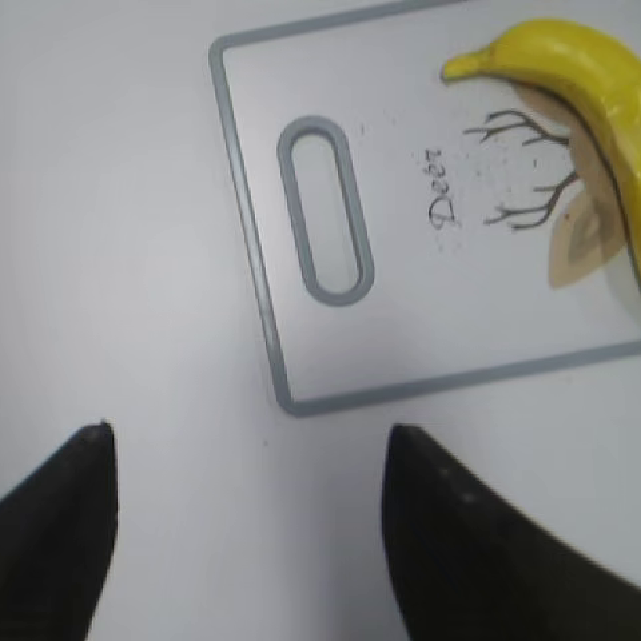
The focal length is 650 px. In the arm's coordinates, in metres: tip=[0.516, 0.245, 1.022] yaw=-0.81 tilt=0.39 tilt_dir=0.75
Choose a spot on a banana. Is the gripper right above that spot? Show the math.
Banana: at (568, 59)
Where the gripper would land: (238, 371)
Error right in the image ≈ 0.168 m
Error up in the image ≈ 0.166 m
Image right, in the arm's axes = (cos(yaw), sin(yaw)) = (cos(-0.81), sin(-0.81)) = (0.689, -0.724)
Image up, in the arm's axes = (-sin(yaw), cos(yaw)) = (0.724, 0.689)
Move = error right · image right + error up · image up = 0.168 · (0.689, -0.724) + 0.166 · (0.724, 0.689) = (0.236, -0.007) m
Target = tip + move = (0.516, 0.245) + (0.236, -0.007) = (0.752, 0.238) m
Length of the move = √(0.236² + (-0.007)²) = 0.236 m
Lined up (within 0.02 m)? 0.236 ≥ 0.02, so no
